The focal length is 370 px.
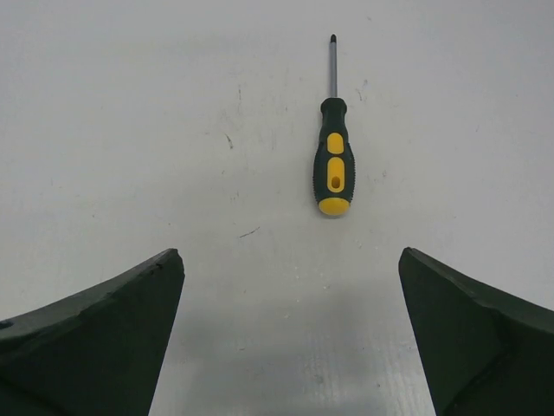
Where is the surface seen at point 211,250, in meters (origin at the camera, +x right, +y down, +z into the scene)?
(-0.039, 0.026, 0.226)

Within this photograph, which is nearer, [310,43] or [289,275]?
[289,275]

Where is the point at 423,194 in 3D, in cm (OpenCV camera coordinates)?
(9.5, -0.9, 23.7)

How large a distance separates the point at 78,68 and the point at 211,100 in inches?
4.23

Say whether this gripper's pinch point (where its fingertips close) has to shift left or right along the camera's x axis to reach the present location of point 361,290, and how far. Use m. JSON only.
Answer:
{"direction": "right", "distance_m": 0.042}

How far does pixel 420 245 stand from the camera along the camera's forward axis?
0.223 metres

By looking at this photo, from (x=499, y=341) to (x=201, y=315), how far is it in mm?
164

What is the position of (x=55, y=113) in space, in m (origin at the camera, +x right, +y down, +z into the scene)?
(-0.157, -0.067, 0.272)

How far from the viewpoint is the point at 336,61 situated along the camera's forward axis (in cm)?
28.4

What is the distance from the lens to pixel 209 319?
0.209 m

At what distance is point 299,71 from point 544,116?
18.1 cm

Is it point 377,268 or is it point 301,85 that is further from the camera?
point 301,85

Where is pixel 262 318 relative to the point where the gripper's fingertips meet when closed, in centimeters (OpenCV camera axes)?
(-1.4, 4.2, 6.0)

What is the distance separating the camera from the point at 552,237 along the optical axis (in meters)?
0.222

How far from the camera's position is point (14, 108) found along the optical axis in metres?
0.275

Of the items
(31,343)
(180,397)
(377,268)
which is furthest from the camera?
(377,268)

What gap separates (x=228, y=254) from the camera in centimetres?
22.5

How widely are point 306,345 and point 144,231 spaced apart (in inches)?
4.66

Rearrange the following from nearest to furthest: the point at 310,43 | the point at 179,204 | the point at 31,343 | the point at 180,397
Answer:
the point at 31,343, the point at 180,397, the point at 179,204, the point at 310,43

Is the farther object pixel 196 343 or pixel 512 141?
pixel 512 141

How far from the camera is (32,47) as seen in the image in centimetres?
30.0

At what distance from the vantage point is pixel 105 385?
0.090 meters

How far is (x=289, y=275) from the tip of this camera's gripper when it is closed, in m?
0.072

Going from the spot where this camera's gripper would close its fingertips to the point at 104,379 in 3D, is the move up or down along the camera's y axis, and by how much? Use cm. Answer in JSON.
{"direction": "down", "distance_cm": 2.1}

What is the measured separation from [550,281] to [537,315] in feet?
0.551

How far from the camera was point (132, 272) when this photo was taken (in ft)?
0.373

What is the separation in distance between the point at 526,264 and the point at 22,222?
30.9cm
